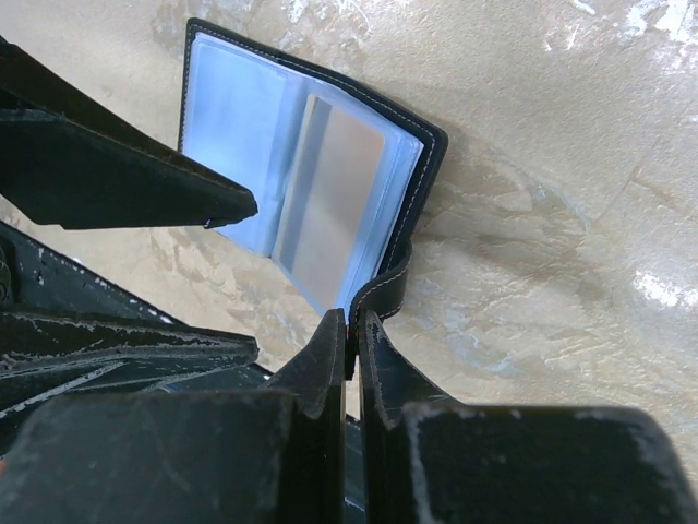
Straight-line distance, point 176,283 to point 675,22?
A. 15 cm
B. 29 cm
B
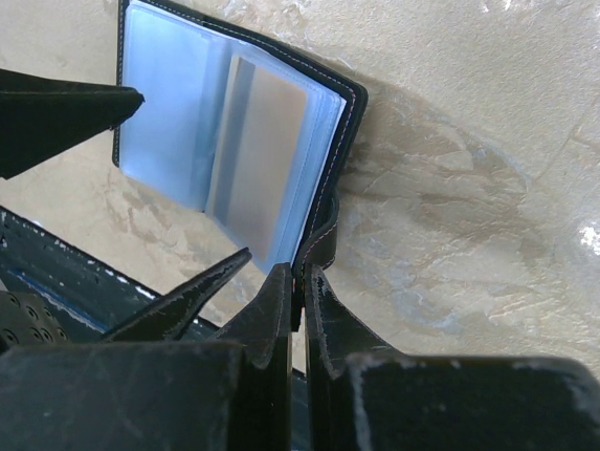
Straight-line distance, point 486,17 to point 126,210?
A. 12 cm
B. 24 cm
B
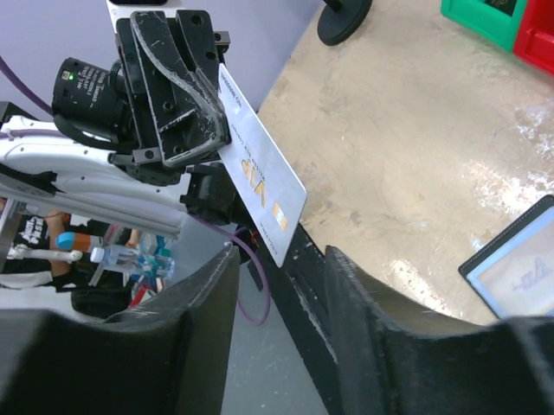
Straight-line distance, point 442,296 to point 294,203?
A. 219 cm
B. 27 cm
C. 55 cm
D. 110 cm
B
